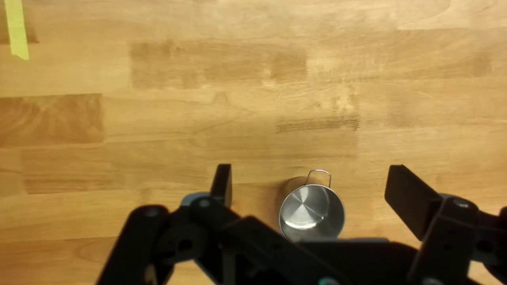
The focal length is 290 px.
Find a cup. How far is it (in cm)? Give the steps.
Pixel: (309, 211)
Edges: (278, 214), (344, 210)
Apparent size = sqrt((344 - 278)^2 + (214 - 210)^2) = 66 px
Physical size ≈ 10.1 cm
Distance from the camera = focal length * physical size / apparent size = 290 * 10.1 / 66 = 44.4 cm
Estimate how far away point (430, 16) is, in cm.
44.8
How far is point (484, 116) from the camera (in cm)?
46.7
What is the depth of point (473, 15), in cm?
45.0
